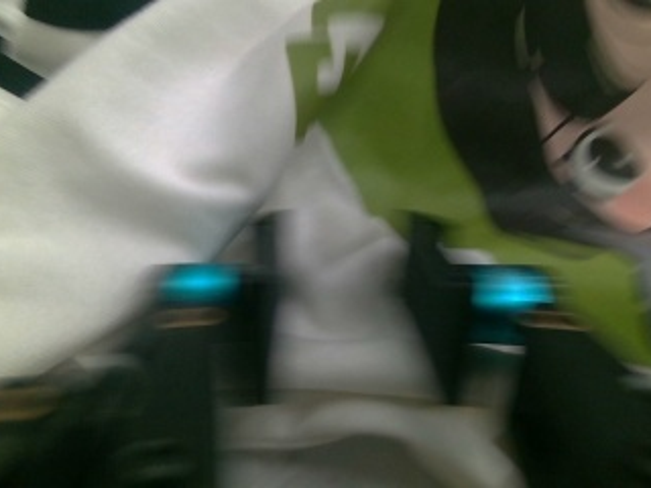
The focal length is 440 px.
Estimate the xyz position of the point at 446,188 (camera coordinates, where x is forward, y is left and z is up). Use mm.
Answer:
(108, -29, 14)

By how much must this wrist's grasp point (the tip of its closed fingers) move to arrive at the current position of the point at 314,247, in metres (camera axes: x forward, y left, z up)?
(-0.014, 0.007, 0.001)

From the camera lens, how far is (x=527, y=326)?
68mm

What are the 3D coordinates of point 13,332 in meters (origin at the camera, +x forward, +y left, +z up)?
(0.079, 0.058, -0.016)

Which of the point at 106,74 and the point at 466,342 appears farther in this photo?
the point at 106,74

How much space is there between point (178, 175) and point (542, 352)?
76 mm

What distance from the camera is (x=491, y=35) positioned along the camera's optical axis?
10.7 centimetres

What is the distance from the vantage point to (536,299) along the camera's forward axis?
0.07 m

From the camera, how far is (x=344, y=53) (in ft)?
0.35

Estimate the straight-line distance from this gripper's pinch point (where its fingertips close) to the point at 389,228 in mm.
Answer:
16

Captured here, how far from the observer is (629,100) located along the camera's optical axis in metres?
0.11

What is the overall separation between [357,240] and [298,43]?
50 millimetres

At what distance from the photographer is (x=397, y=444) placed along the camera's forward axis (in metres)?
0.08

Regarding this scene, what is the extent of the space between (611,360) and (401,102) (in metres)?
0.07

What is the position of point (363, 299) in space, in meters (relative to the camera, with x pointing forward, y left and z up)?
(0.094, -0.008, -0.012)

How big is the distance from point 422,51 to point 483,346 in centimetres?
7.2

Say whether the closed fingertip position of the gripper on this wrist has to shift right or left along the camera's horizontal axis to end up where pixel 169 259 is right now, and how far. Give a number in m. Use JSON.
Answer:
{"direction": "left", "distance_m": 0.037}

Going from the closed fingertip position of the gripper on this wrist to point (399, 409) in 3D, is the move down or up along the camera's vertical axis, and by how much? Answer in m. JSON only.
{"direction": "down", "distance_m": 0.030}

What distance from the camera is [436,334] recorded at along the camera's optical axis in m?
0.08

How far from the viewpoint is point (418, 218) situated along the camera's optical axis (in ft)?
0.31

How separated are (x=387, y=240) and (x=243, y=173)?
0.118 ft

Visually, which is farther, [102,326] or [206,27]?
[206,27]

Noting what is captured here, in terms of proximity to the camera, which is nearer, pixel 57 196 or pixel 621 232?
pixel 57 196

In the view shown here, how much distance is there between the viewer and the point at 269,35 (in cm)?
10.8
